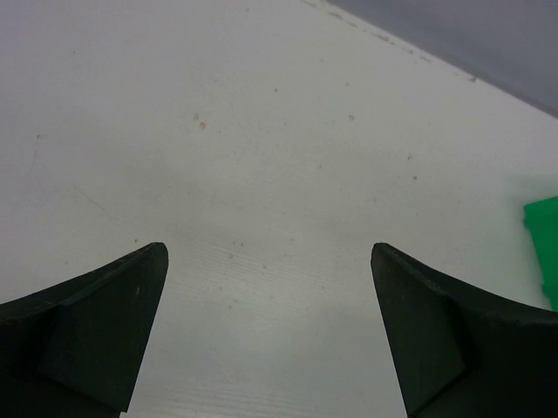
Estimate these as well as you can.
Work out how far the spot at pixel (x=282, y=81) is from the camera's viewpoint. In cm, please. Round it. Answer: approximately 40cm
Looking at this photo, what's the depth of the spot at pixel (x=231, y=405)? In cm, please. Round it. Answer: approximately 29cm
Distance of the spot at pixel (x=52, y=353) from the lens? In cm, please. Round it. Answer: approximately 8cm
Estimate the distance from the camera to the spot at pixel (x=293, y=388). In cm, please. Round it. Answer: approximately 31cm
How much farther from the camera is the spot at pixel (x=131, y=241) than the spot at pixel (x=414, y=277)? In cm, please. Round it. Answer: approximately 19cm
